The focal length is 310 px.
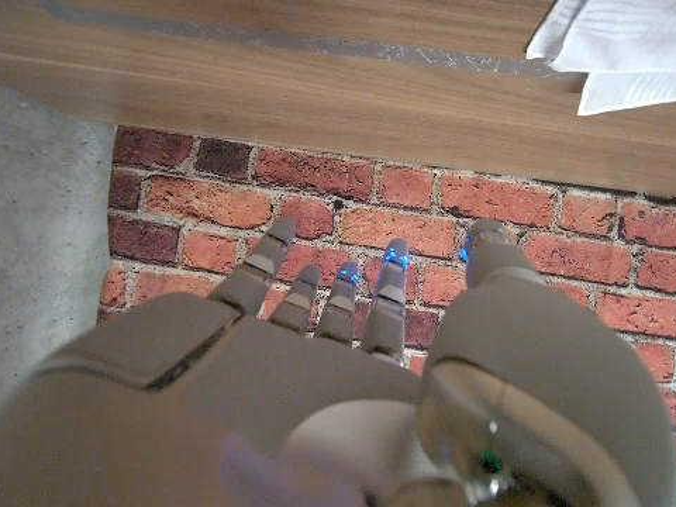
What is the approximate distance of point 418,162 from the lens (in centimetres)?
49.3

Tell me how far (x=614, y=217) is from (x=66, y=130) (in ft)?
2.918

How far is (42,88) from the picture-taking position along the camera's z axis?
1.407 feet

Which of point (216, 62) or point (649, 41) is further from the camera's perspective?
point (216, 62)

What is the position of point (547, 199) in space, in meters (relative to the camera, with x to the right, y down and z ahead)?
(0.340, -0.081, 0.486)

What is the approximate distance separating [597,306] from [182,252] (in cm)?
68.0

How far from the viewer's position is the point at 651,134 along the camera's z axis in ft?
0.978

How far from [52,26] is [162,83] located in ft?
0.292

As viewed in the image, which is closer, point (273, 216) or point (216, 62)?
point (216, 62)

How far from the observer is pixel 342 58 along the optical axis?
0.265 metres

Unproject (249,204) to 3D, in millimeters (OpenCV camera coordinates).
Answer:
(-139, -71, 516)

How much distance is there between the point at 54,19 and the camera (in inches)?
11.06

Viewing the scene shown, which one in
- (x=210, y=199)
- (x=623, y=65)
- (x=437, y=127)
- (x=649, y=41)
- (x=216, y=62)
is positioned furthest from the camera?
(x=210, y=199)

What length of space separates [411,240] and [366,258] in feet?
0.256

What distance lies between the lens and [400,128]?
1.243ft

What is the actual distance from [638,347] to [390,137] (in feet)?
1.689

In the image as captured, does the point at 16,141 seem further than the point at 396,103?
Yes

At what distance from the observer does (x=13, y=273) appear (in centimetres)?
48.5

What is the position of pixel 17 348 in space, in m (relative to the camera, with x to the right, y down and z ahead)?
(-0.479, 0.133, 0.503)

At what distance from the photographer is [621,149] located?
34.2 cm

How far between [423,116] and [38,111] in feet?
1.790

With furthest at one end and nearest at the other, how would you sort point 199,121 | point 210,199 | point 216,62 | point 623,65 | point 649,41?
point 210,199 → point 199,121 → point 216,62 → point 623,65 → point 649,41

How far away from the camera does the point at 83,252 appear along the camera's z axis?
547 millimetres
